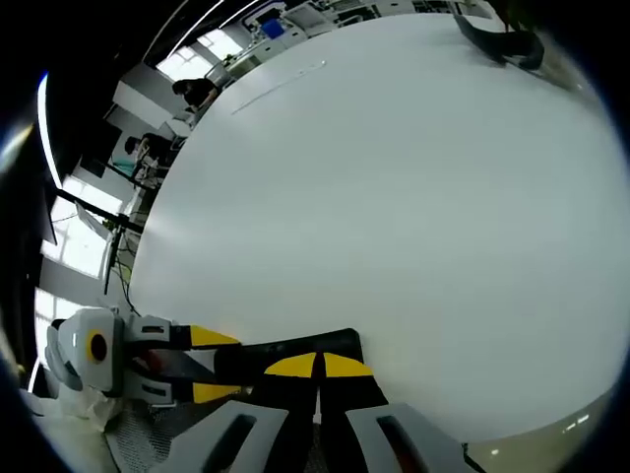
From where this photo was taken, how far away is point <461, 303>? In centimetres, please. It's roughly 10.4 centimetres from the lens.
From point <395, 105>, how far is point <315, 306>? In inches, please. Somewhere around 8.9 inches.
